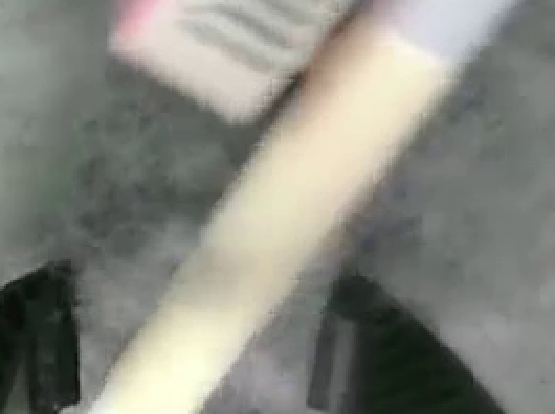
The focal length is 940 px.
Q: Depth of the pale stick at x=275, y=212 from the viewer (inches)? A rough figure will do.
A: 4 in
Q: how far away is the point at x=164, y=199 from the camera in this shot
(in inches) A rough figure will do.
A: 4 in
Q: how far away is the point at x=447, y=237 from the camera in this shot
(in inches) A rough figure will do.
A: 5 in
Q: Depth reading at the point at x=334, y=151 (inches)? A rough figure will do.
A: 4 in
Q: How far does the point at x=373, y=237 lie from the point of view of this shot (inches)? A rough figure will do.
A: 5 in
